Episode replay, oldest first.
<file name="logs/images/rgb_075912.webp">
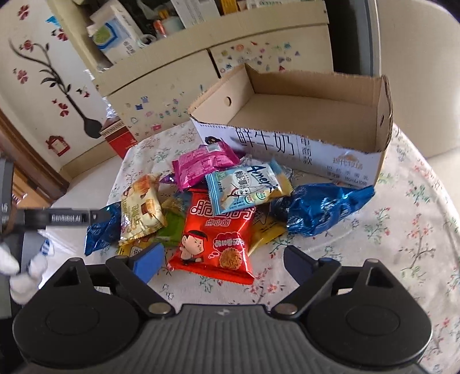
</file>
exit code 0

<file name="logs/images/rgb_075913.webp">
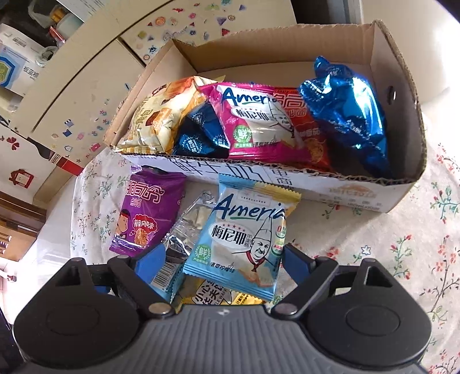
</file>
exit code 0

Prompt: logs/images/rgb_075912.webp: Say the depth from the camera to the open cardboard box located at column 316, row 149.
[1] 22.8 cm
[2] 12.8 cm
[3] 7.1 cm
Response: 1

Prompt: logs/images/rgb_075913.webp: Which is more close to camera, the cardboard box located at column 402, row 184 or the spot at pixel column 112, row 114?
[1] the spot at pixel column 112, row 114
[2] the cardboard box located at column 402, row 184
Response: 2

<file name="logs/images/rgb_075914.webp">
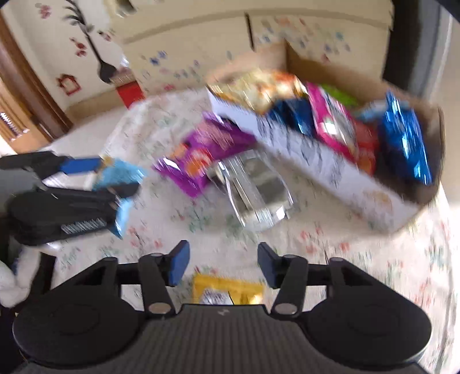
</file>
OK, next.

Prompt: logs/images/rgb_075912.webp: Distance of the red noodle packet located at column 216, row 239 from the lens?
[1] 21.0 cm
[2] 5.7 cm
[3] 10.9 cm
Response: 1

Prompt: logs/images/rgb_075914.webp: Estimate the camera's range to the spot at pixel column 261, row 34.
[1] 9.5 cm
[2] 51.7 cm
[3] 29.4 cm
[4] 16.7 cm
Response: 3

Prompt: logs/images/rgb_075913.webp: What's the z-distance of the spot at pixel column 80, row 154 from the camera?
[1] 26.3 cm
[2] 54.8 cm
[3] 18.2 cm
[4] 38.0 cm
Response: 4

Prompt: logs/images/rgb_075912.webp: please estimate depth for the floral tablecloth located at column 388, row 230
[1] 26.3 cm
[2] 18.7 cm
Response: 2

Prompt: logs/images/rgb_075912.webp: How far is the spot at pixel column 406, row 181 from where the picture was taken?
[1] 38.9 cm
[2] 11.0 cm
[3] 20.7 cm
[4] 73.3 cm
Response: 3

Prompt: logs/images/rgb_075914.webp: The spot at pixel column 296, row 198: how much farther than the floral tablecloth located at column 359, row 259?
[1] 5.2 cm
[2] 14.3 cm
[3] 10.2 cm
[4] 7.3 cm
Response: 1

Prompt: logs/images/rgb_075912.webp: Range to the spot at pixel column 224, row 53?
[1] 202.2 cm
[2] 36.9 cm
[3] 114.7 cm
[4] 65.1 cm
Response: 2

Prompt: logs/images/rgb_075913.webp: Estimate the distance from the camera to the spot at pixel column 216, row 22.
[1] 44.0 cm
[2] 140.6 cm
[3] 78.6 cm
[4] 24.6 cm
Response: 4

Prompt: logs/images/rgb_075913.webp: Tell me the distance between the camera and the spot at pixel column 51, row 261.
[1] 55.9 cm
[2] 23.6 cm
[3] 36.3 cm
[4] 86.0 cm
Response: 4

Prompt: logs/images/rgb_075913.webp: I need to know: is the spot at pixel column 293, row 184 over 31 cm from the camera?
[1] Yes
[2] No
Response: 2

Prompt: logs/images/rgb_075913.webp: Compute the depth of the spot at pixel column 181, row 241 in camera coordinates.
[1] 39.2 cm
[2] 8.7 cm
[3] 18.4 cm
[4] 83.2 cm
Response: 3

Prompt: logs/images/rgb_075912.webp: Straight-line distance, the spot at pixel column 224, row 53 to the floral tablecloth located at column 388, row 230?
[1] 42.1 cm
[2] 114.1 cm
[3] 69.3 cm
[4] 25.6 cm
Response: 1

